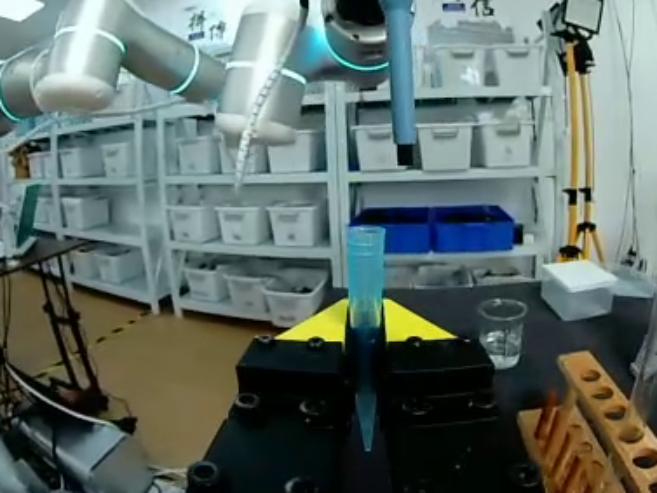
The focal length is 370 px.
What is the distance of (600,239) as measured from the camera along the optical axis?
209.4 centimetres

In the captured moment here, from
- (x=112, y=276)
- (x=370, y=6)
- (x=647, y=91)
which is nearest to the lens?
(x=370, y=6)

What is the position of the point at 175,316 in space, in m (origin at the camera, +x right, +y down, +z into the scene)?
(-1.074, 0.526, 2.411)

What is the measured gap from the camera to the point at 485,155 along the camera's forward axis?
1655 mm

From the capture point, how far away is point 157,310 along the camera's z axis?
2.428 m

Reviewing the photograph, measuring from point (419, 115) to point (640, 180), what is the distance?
175.0cm

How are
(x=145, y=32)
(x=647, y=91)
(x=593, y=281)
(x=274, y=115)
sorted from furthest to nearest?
1. (x=647, y=91)
2. (x=593, y=281)
3. (x=145, y=32)
4. (x=274, y=115)

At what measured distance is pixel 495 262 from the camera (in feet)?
7.238

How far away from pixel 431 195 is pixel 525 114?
0.921 m

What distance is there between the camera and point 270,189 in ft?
8.166

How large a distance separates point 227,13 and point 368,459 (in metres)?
2.970

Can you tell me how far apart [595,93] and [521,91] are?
0.927 metres

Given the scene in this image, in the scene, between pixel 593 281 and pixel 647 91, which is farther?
pixel 647 91

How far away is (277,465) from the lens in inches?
2.69

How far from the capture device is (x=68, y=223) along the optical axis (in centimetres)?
259.1

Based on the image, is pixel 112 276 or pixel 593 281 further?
pixel 112 276

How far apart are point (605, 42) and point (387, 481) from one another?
2.869 meters

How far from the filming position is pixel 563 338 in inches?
18.60

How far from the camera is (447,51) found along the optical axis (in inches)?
63.76

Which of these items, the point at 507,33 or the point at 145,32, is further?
the point at 507,33

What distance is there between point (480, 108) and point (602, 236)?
130.9cm

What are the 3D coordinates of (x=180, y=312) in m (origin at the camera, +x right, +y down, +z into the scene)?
(-1.033, 0.497, 2.414)

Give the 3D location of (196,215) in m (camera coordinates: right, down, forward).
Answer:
(-0.817, -0.166, 2.162)
